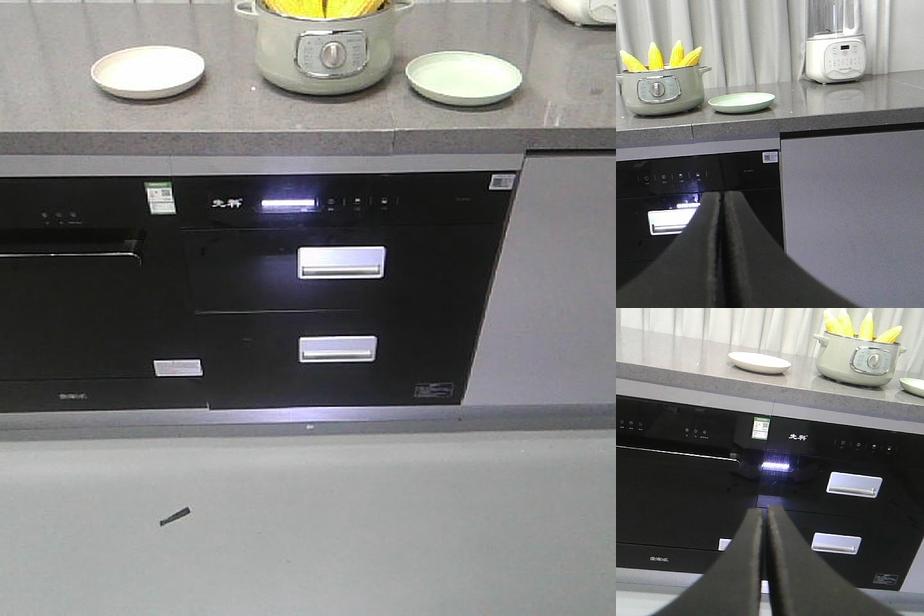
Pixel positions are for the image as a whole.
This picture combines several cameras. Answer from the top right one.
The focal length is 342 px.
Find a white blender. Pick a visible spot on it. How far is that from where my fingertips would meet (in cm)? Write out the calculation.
Where the fingertips would meet: pixel (724, 216), depth ≈ 12.0 cm
White blender: pixel (836, 33), depth ≈ 127.1 cm
Ahead = object depth - fingertip depth = 127.1 - 12.0 = 115.1 cm
Right of the fingertips ≈ 41.6 cm
Down from the fingertips ≈ -39.3 cm
Total distance = sqrt(ahead^2 + right^2 + down^2) = sqrt(115.1^2 + 41.6^2 + (-39.3)^2) = 128.5 cm
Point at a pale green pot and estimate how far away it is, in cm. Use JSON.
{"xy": [661, 91], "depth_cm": 94.3}
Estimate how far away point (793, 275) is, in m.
0.070
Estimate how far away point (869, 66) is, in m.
1.440
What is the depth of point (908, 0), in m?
1.362
